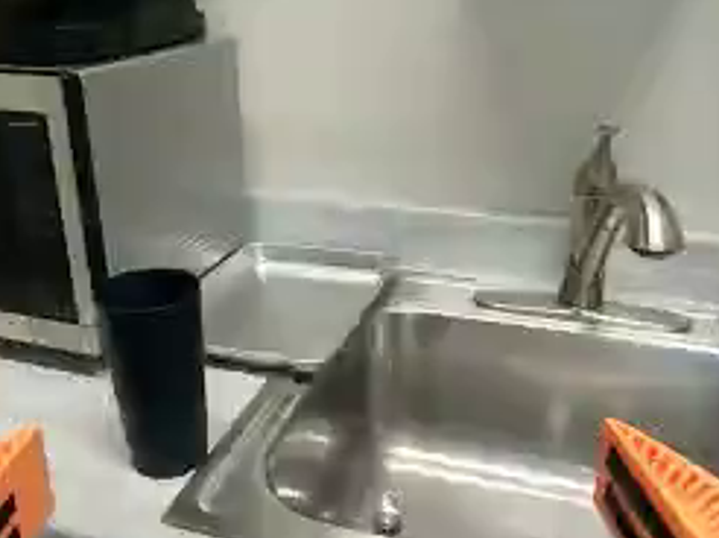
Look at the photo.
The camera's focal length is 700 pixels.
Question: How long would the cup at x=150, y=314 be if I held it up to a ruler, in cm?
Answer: It measures roughly 18.1 centimetres.

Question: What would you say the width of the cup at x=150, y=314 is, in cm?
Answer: Maybe 7.4 centimetres.

